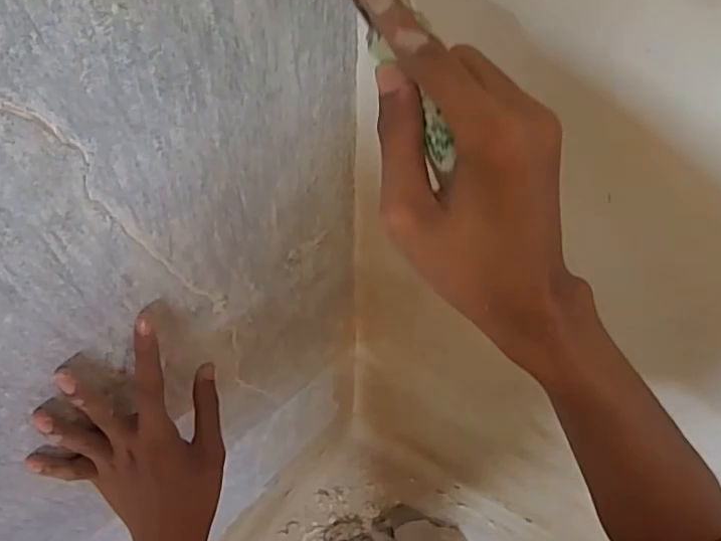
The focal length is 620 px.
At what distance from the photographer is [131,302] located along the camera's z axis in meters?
0.336

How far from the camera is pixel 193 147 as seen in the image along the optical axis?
0.300m

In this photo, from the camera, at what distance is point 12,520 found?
1.154ft

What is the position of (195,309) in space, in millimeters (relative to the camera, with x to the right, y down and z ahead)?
(-112, 29, 413)

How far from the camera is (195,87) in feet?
0.892

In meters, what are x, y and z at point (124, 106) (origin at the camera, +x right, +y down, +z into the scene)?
(-0.099, -0.067, 0.239)

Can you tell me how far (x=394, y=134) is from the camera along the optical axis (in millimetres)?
258

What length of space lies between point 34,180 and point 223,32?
0.364 feet

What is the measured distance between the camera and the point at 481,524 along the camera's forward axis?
147.6cm

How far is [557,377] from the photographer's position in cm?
27.9

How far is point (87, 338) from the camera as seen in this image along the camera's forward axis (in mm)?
318

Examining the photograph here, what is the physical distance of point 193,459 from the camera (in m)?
0.399

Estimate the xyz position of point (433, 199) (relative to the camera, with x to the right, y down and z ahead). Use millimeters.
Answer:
(30, -29, 254)
